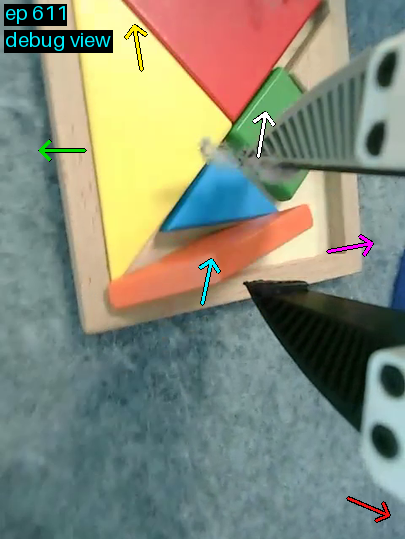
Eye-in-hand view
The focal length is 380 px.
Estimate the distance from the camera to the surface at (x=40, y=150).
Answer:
roughly 11.4 cm
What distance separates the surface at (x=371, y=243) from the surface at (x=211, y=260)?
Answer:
roughly 10.5 cm
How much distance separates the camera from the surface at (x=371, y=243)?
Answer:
roughly 18.3 cm
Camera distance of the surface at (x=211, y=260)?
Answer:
roughly 11.2 cm
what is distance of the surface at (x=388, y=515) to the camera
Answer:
roughly 20.2 cm
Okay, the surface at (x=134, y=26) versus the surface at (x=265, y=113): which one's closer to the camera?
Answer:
the surface at (x=134, y=26)
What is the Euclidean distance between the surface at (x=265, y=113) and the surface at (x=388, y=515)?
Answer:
roughly 21.2 cm
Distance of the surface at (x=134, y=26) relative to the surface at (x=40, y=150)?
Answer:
roughly 4.7 cm
